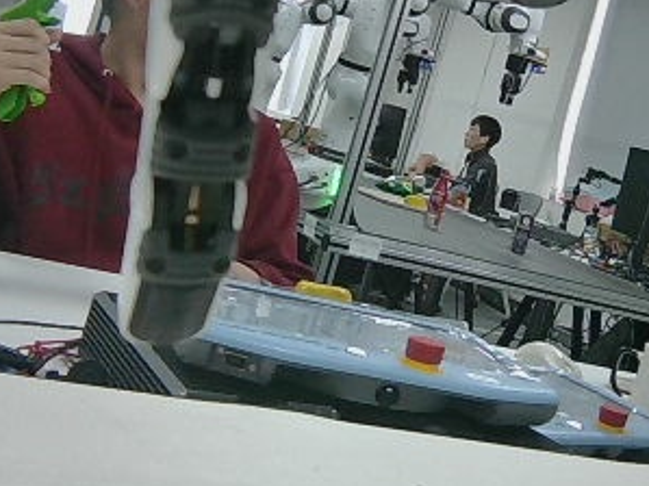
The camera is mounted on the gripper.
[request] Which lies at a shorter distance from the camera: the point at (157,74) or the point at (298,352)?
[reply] the point at (157,74)
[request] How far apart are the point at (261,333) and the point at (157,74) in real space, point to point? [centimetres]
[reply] 57.5 cm
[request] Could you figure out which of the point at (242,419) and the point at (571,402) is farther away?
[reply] the point at (571,402)
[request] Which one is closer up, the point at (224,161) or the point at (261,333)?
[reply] the point at (224,161)
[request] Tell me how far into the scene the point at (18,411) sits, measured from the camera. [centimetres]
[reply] 50.7 cm
